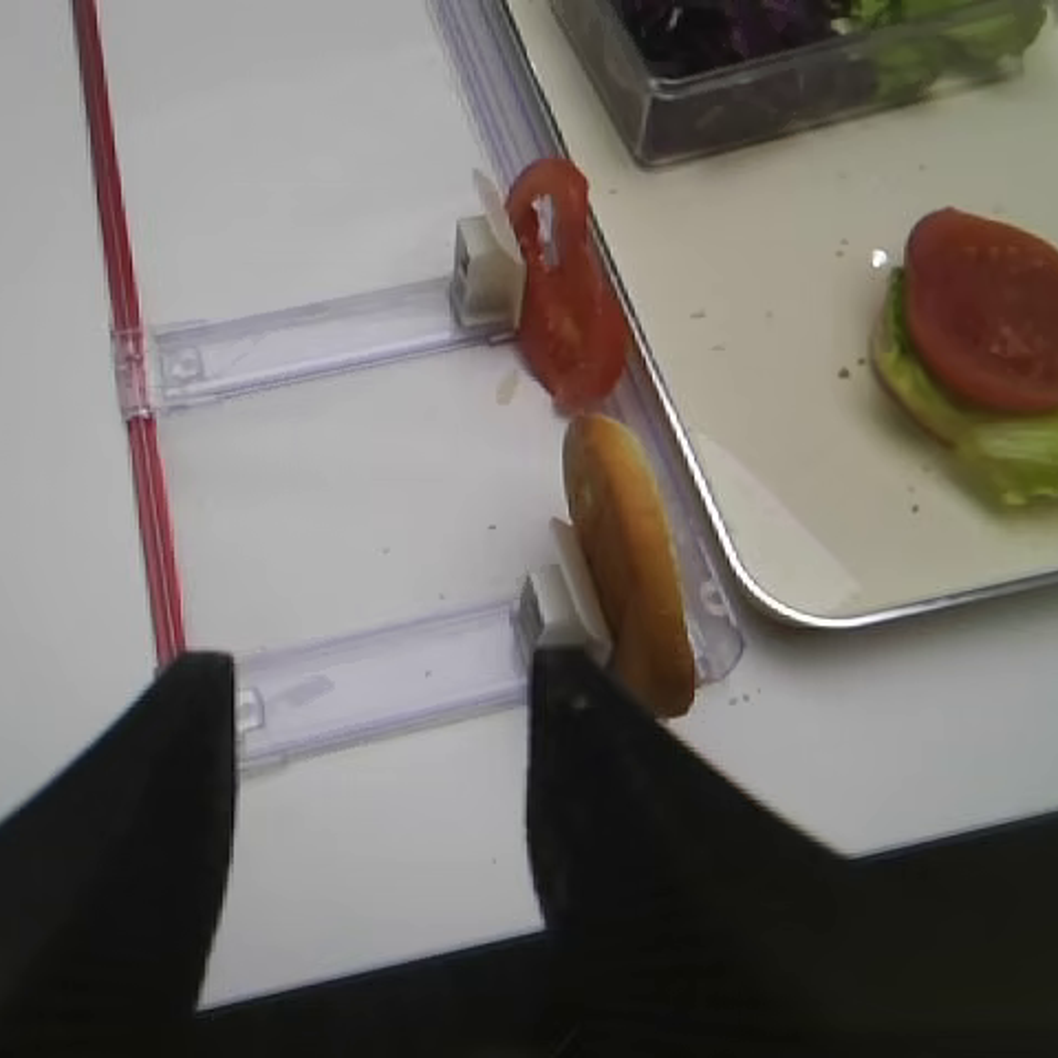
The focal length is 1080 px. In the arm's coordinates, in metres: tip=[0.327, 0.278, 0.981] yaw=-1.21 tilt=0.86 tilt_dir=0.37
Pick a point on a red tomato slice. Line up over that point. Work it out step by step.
Red tomato slice: at (992, 292)
Going straight down, the gripper lands at: (389, 924)
Gap right in the image ≈ 0.210 m
Gap up in the image ≈ 0.195 m
Image right, in the arm's axes = (cos(yaw), sin(yaw)) = (cos(-1.21), sin(-1.21)) = (0.353, -0.936)
Image up, in the arm's axes = (-sin(yaw), cos(yaw)) = (0.936, 0.353)
Move = gap right × image right + gap up × image up = 0.210 × (0.353, -0.936) + 0.195 × (0.936, 0.353) = (0.257, -0.128) m
Target = tip + move = (0.327, 0.278) + (0.257, -0.128) = (0.584, 0.150) m
Length of the move = √(0.257² + (-0.128)²) = 0.287 m
Lined up to begin with (within 0.02 m)? 0.287 ≥ 0.02, so no
